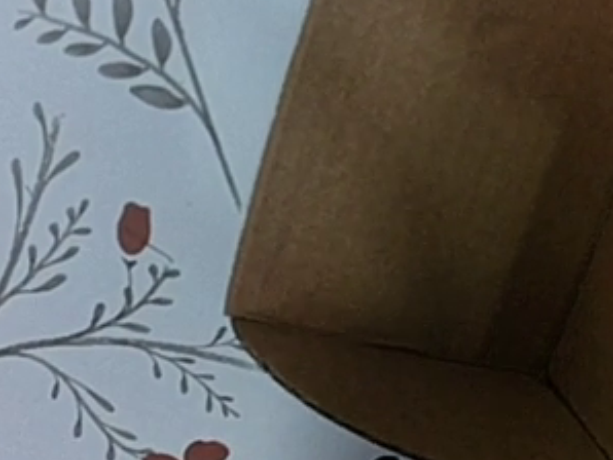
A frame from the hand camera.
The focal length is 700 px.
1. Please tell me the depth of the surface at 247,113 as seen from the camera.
Roughly 11 cm from the viewpoint.
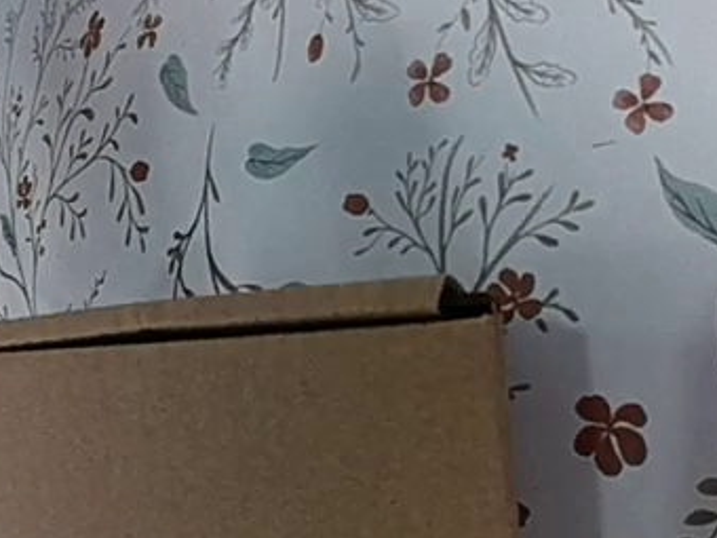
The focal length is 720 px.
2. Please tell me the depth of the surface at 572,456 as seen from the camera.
Roughly 14 cm from the viewpoint.
